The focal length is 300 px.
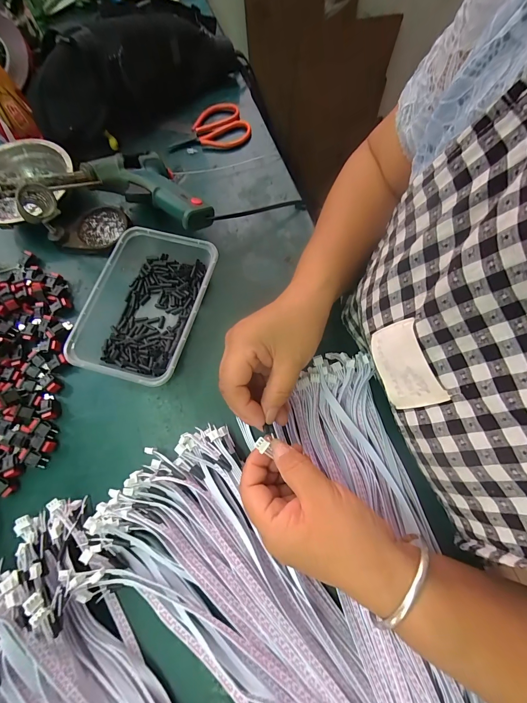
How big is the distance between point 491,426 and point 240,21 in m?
0.78

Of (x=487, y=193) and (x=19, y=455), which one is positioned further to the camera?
(x=19, y=455)

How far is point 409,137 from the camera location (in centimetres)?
22.3

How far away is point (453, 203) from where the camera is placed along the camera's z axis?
0.18 metres

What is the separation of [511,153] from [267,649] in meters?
0.36

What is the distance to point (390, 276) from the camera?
8.19 inches

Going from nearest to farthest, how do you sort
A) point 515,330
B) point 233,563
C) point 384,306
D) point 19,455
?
point 515,330 < point 384,306 < point 233,563 < point 19,455

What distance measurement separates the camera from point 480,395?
0.17 m

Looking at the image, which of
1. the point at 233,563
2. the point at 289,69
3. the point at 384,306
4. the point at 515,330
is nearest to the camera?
the point at 515,330

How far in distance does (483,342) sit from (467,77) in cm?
14.9

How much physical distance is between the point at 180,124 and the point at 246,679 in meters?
0.61

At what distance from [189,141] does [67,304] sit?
0.27 meters

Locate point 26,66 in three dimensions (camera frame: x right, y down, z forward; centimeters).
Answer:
(-34.0, -40.8, 43.1)

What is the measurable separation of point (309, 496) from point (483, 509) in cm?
10.1

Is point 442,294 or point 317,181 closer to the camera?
point 442,294

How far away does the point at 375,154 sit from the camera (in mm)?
286

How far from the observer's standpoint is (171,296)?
34.4 cm

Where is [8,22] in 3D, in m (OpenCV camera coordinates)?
(-0.357, -0.460, 0.421)

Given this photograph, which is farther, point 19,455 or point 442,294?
point 19,455

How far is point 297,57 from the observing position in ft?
2.55

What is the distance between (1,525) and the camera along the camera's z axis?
0.28 metres

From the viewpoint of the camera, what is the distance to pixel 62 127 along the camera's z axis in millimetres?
378

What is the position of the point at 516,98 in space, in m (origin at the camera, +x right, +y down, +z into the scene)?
(0.125, -0.125, 0.148)
